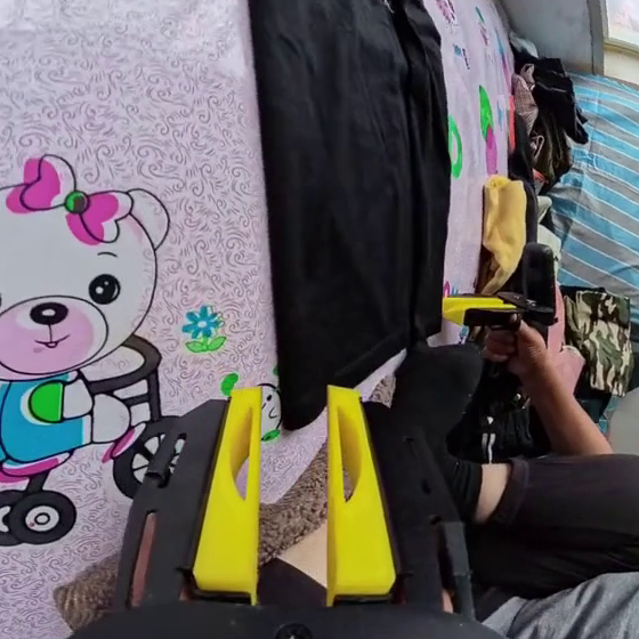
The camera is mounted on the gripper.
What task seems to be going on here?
Someone seems to be using hand-held grippers to lay out or fold a dark garment.

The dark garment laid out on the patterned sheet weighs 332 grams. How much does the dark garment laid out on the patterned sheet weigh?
332 grams

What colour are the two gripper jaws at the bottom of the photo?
Bright yellow

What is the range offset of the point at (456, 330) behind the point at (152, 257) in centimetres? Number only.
47.8

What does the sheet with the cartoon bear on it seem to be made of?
It seems to be made of printed fabric.

